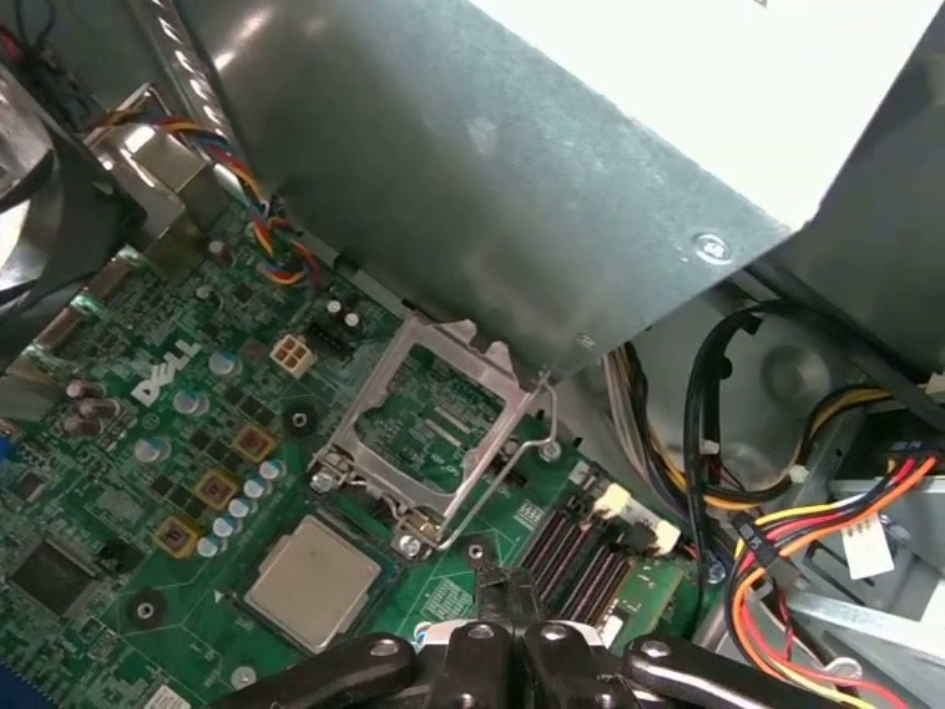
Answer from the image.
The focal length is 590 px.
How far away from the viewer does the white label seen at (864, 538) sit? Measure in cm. Estimated at 17.9 centimetres.
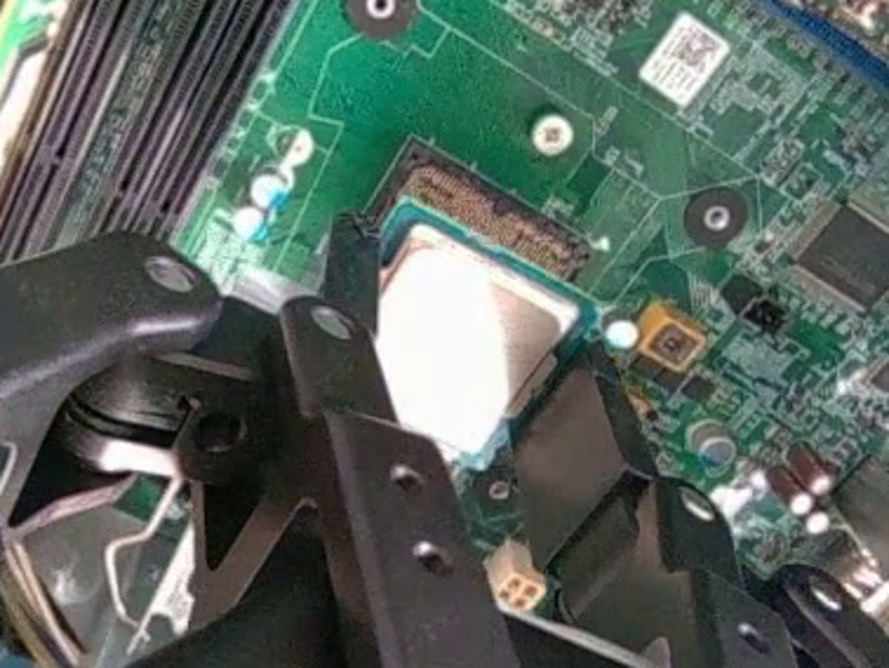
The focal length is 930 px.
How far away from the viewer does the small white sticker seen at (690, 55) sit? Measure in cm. Estimated at 16.5 centimetres.
